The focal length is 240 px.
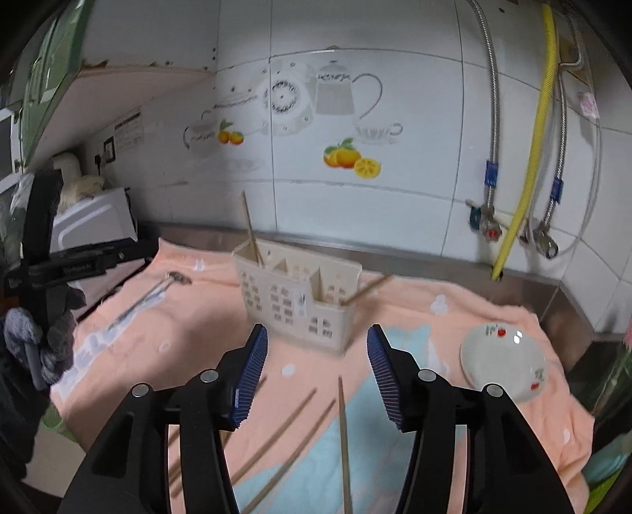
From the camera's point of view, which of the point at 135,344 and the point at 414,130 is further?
the point at 135,344

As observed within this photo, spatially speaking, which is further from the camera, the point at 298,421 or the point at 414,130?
the point at 414,130

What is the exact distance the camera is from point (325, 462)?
0.227 m

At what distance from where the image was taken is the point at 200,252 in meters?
0.563

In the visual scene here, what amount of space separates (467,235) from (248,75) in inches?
19.89

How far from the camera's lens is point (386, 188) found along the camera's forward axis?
0.390m

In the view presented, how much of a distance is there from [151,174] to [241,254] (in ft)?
1.424

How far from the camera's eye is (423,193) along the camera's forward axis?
37.1 centimetres

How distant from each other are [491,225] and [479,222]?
0.058 meters

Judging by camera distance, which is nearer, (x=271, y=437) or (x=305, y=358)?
(x=271, y=437)

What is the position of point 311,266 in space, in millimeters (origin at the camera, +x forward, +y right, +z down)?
(373, -6, -4)

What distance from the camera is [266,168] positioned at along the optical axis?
43.5 centimetres

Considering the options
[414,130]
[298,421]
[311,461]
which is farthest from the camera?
[414,130]

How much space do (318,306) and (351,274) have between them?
2.62 inches

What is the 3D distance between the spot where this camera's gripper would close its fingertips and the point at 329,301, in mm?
258

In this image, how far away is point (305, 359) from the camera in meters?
0.368

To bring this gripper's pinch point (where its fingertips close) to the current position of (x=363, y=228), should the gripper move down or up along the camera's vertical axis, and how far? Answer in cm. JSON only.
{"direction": "up", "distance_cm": 11.1}

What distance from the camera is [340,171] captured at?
15.67 inches

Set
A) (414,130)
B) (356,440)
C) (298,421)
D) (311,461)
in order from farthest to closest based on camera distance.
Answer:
(414,130) → (298,421) → (356,440) → (311,461)

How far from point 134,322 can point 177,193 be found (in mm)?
334

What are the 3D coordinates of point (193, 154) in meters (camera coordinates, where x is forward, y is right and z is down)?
(0.460, -0.277, -0.260)

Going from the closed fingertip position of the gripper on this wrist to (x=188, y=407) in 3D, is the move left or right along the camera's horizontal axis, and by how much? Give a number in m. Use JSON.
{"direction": "left", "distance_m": 0.039}

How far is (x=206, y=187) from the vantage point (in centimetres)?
49.6

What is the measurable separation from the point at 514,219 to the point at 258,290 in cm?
45.7

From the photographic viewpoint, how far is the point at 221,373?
7.6 centimetres

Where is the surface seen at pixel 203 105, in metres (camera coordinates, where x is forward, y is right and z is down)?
(0.389, -0.237, -0.345)

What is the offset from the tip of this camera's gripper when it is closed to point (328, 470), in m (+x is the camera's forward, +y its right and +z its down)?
(0.087, 0.015, 0.203)
